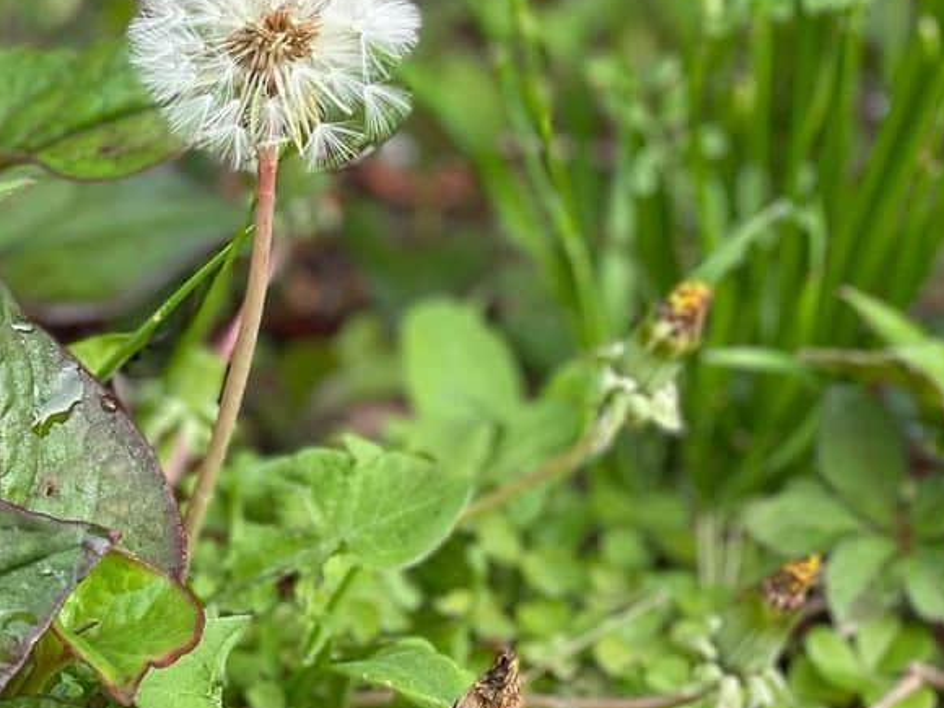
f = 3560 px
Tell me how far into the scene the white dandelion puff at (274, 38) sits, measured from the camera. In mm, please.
about 474 mm
